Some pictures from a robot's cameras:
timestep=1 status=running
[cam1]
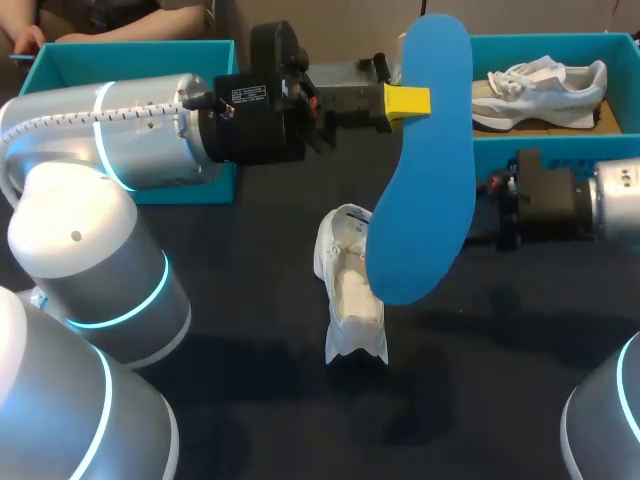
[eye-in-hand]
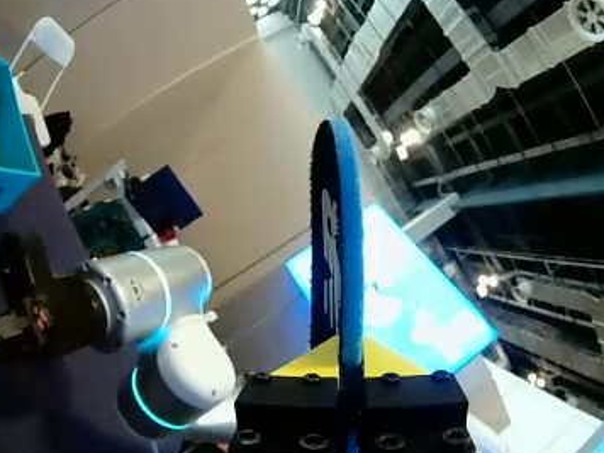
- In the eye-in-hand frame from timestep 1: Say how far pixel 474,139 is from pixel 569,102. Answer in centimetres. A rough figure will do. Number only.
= 223
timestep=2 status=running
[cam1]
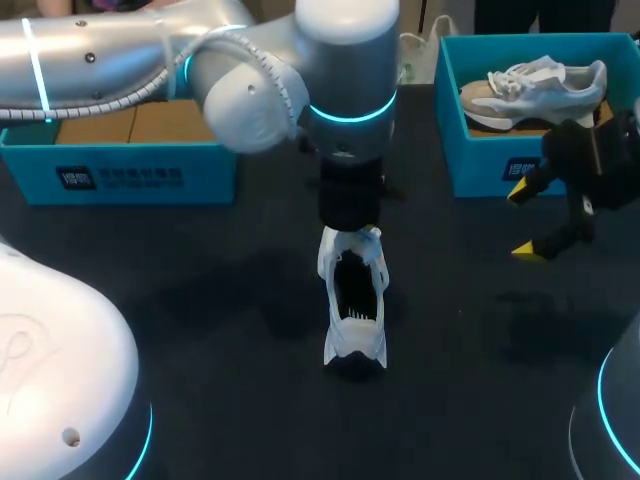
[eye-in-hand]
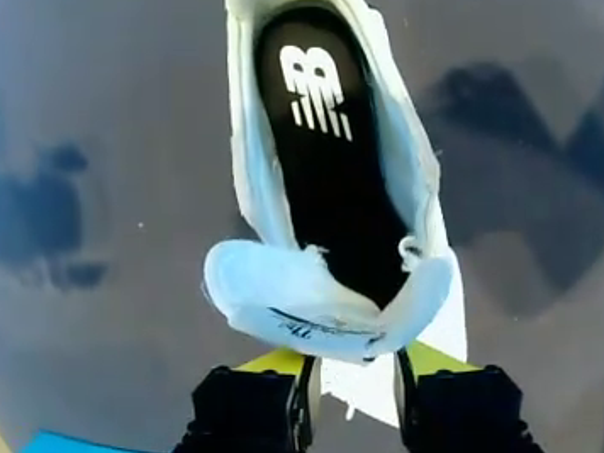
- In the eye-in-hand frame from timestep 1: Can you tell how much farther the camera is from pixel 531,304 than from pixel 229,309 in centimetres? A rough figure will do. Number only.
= 407
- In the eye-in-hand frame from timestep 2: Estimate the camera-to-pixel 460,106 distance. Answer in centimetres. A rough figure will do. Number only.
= 21
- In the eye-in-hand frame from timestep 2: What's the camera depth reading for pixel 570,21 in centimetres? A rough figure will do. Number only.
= 18
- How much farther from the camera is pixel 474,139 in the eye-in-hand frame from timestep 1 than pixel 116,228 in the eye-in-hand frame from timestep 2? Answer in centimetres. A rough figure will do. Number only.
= 556
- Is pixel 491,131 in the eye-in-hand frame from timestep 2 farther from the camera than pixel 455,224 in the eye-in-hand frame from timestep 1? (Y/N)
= N
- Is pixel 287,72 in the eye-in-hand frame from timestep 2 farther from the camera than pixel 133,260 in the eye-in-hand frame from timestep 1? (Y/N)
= N
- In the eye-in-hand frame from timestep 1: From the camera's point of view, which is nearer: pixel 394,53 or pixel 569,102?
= pixel 569,102
